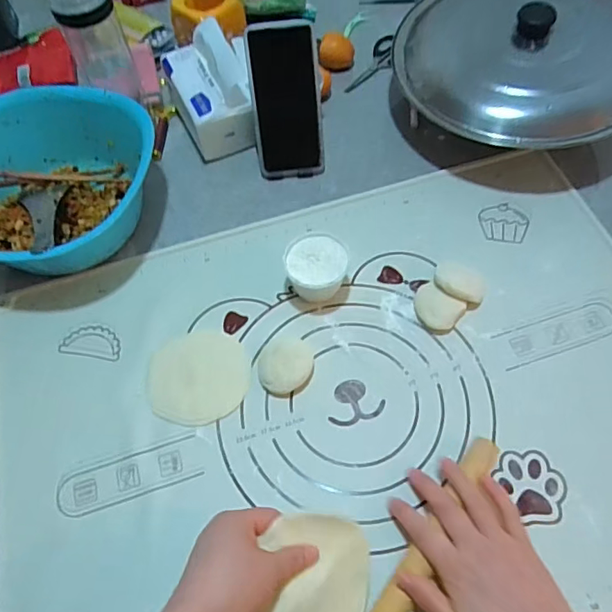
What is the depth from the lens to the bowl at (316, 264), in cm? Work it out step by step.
Opposite edges: (316, 234), (316, 302)
Actual size across the view ≈ 7.4 cm
Size in pixels = 302 − 234 = 68 px
Focal length ≈ 520 px
Depth = focal length × actual size / size in pixels = 520 × 7.4 / 68 = 56.6 cm
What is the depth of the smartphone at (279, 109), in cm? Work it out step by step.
Opposite edges: (278, 21), (294, 177)
Actual size across the view ≈ 18.8 cm
Size in pixels = √((294 − 278)² + (177 − 21)²) = 157 px
Depth = focal length × actual size / size in pixels = 520 × 18.8 / 157 = 62.3 cm
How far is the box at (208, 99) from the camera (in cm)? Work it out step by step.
Opposite edges: (203, 20), (244, 150)
Actual size across the view ≈ 17.5 cm
Size in pixels = √((244 − 203)² + (150 − 20)²) = 136 px
Depth = focal length × actual size / size in pixels = 520 × 17.5 / 136 = 66.9 cm
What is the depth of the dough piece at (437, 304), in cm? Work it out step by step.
Opposite edges: (415, 293), (457, 322)
Actual size across the view ≈ 5.4 cm
Size in pixels = √((457 − 415)² + (322 − 293)²) = 51 px
Depth = focal length × actual size / size in pixels = 520 × 5.4 / 51 = 55.1 cm
